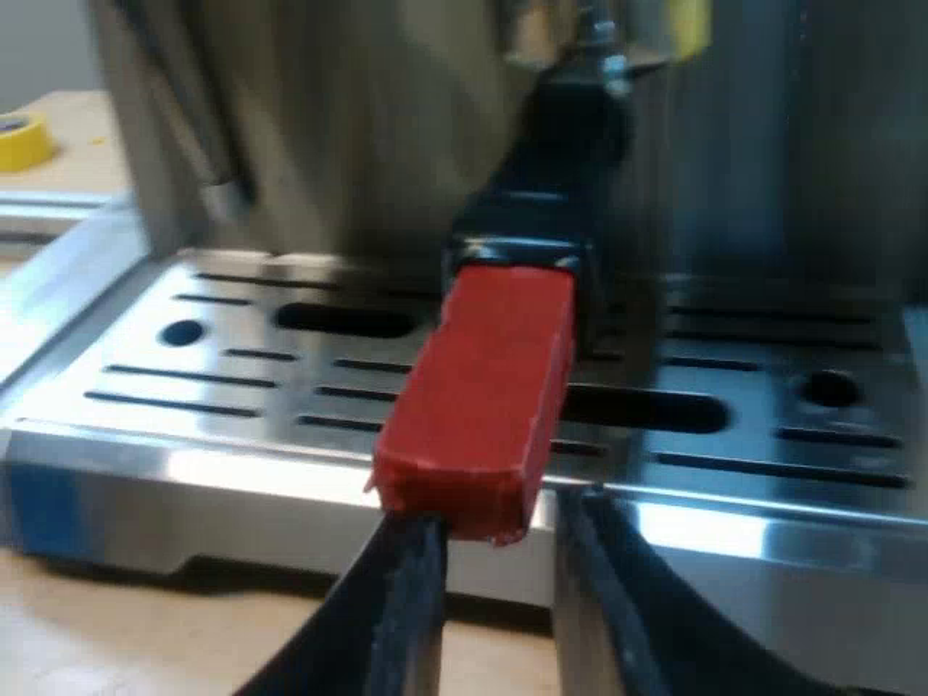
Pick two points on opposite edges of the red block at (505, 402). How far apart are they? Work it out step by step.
True size ≈ 2.6 cm
Opposite edges: (409, 377), (558, 417)
Size in pixels = √((558 − 409)² + (417 − 377)²) = 154 px
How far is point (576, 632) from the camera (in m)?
0.096
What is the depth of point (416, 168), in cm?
32.9
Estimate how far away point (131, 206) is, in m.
0.435
